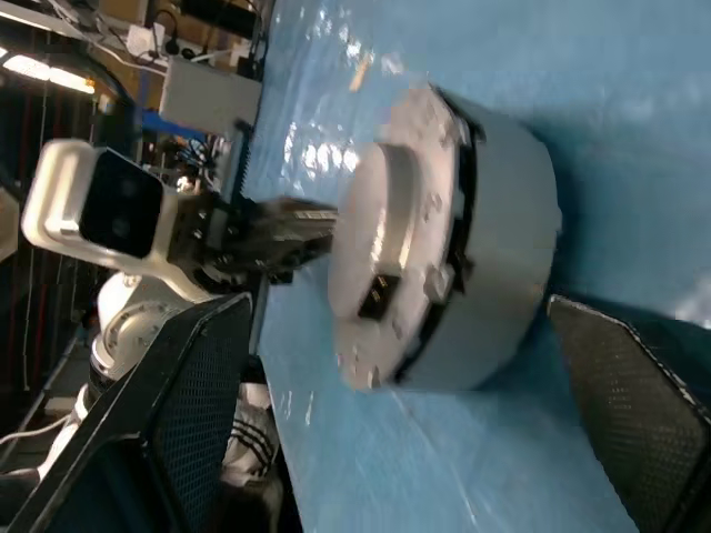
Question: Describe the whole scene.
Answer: A round, silver-grey metal part with a raised centre and bolts around its rim sits on a shiny blue surface. Two black textured gripper fingers are on either side of it, and another robotic gripper with a pale body reaches toward it. Cables and equipment clutter the background, where a shoe with dark stripes is also visible.

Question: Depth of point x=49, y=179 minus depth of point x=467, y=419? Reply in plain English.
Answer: Depth difference is 2.8 centimeters.

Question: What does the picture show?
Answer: It shows a round metal part on a blue surface, between black gripper fingers, with a second robotic gripper reaching toward it.

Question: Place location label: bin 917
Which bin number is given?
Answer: Bin 917

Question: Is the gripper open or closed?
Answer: The gripper with the black textured fingers is open.

